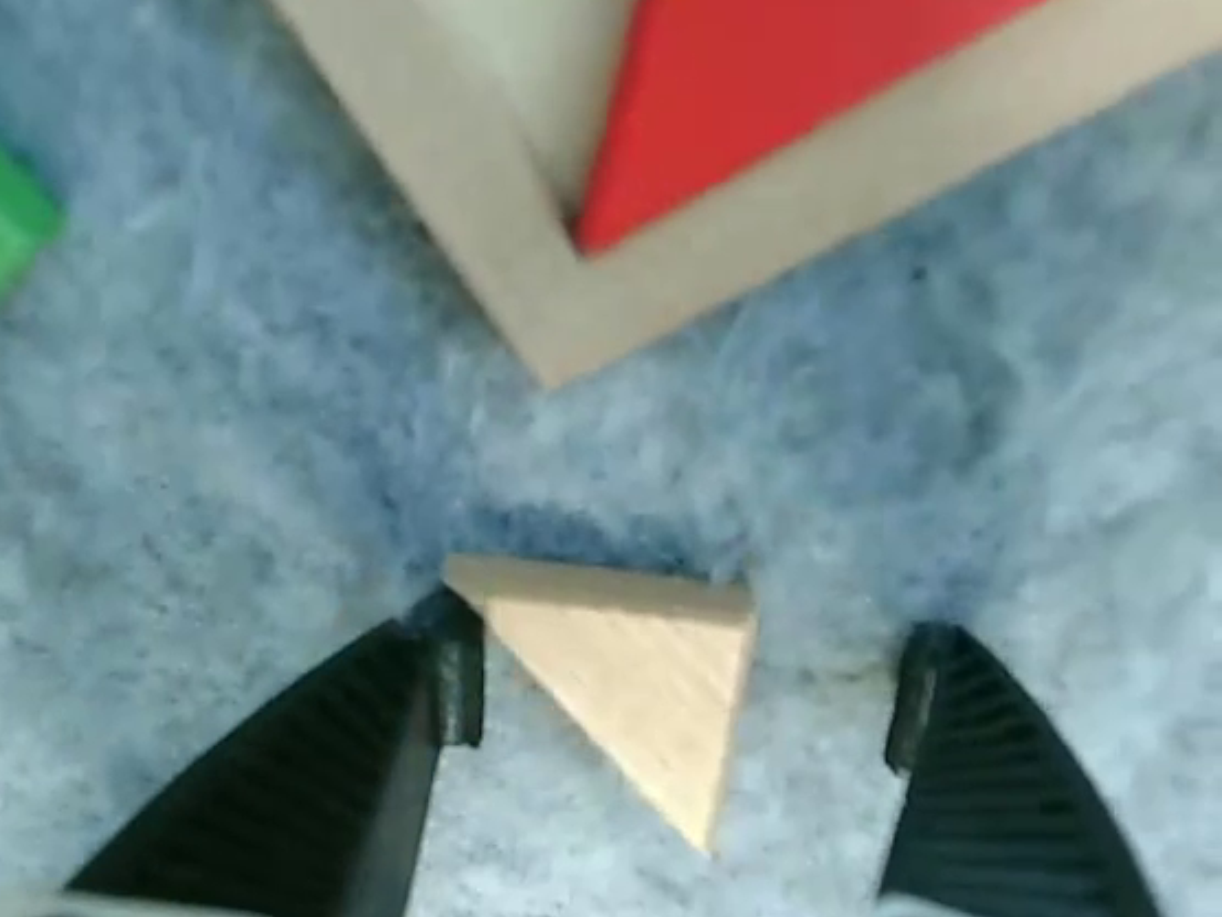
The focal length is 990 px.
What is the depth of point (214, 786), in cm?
8.8
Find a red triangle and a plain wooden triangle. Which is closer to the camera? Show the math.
Red triangle: at (847, 9), depth ≈ 7.3 cm
Plain wooden triangle: at (634, 665), depth ≈ 10.6 cm
Depths: 7.3 < 10.6
Answer: red triangle
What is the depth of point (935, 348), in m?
0.096
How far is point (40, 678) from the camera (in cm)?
12.9
